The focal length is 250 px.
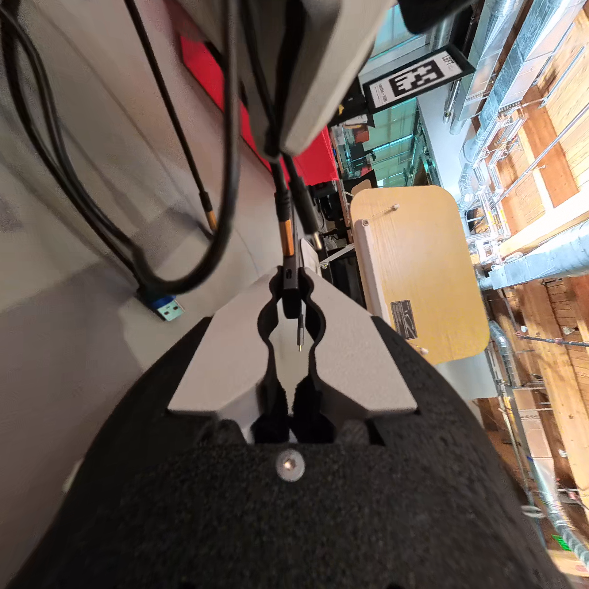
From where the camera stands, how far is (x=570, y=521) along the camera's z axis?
4.01 m

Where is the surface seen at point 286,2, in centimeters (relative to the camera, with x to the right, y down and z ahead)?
(-0.2, -9.2, 7.8)

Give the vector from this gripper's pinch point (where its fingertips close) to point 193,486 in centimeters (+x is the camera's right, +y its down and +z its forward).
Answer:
(-1.8, 5.1, -10.6)

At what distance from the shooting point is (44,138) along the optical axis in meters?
0.12

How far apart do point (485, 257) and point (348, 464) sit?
526.3cm

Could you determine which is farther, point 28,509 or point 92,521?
point 28,509

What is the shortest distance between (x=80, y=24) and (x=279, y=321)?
29.0 cm

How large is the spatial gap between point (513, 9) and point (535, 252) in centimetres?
278.3

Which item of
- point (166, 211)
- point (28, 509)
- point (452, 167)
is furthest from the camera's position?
point (452, 167)

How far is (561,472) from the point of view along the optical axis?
415.1 centimetres

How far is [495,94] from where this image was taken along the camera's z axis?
3.34 metres

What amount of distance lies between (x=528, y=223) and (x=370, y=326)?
5.80 metres

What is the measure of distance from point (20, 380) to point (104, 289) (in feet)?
0.16

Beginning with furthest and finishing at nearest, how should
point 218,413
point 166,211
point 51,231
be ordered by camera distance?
point 166,211, point 51,231, point 218,413

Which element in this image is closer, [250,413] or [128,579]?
[128,579]

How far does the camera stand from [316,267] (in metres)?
0.59

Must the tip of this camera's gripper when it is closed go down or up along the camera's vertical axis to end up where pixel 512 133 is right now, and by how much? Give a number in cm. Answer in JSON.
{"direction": "up", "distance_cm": 225.4}

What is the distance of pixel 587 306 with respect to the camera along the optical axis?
304.8 cm

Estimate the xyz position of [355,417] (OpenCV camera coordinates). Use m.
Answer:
(0.016, 0.032, 0.064)

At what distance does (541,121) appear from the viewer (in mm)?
3405

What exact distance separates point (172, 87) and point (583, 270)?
358.5cm

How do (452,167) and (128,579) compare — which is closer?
(128,579)

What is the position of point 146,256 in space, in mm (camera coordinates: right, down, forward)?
(-92, -23, 154)

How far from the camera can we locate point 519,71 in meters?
2.85

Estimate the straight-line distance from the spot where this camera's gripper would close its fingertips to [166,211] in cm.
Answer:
10.4

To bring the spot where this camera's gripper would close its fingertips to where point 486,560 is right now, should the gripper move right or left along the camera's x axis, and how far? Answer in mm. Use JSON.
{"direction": "right", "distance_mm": 31}

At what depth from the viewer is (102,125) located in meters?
0.14
